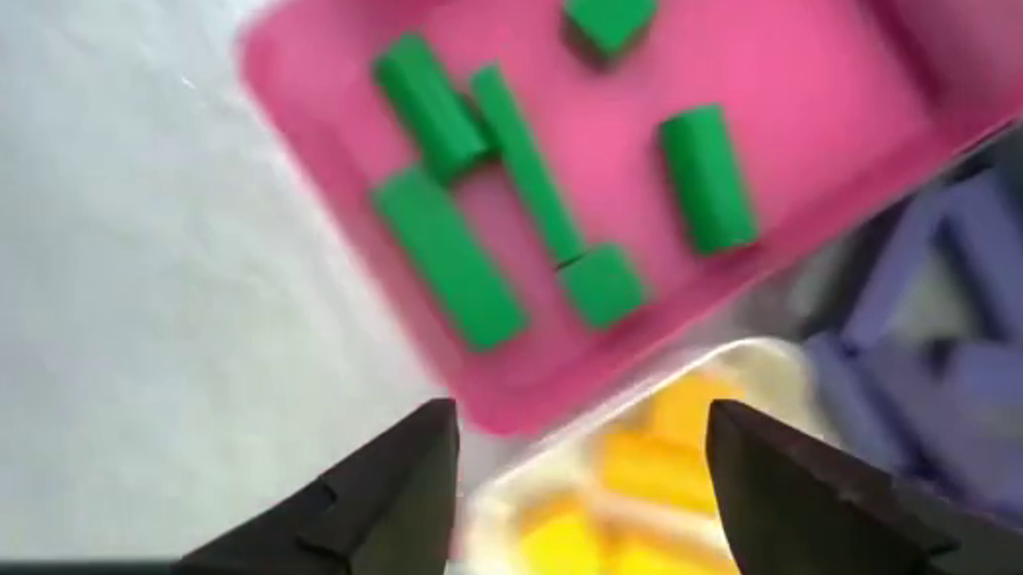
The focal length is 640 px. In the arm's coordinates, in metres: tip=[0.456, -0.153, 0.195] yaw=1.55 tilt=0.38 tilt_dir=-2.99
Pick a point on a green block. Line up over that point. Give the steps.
Green block: pixel (472, 290)
Spot straight below the gripper: (573, 363)
Offset right in the picture: about -0.046 m
Offset up in the picture: about 0.032 m
Picture right, in the arm's axes = (cos(yaw), sin(yaw)) = (cos(1.55), sin(1.55)) = (0.021, 1.000)
Picture up, in the arm's axes = (-sin(yaw), cos(yaw)) = (-1.000, 0.021)
Move = offset right * picture right + offset up * picture up = -0.046 * (0.021, 1.000) + 0.032 * (-1.000, 0.021) = (-0.033, -0.045) m
Target = tip + move = (0.456, -0.153) + (-0.033, -0.045) = (0.423, -0.198) m
Length of the move = sqrt((-0.033)^2 + (-0.045)^2) = 0.056 m
Already lined up (within 0.02 m)? 0.056 >= 0.02, so no
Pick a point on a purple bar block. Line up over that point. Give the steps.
Purple bar block: pixel (906, 249)
Spot straight below the gripper: (573, 363)
Offset right in the picture: about 0.143 m
Offset up in the picture: about 0.051 m
Picture right, in the arm's axes = (cos(yaw), sin(yaw)) = (cos(1.55), sin(1.55)) = (0.021, 1.000)
Picture up, in the arm's axes = (-sin(yaw), cos(yaw)) = (-1.000, 0.021)
Move = offset right * picture right + offset up * picture up = 0.143 * (0.021, 1.000) + 0.051 * (-1.000, 0.021) = (-0.048, 0.144) m
Target = tip + move = (0.456, -0.153) + (-0.048, 0.144) = (0.408, -0.009) m
Length of the move = sqrt((-0.048)^2 + 0.144^2) = 0.152 m
Already lined up (within 0.02 m)? 0.152 >= 0.02, so no
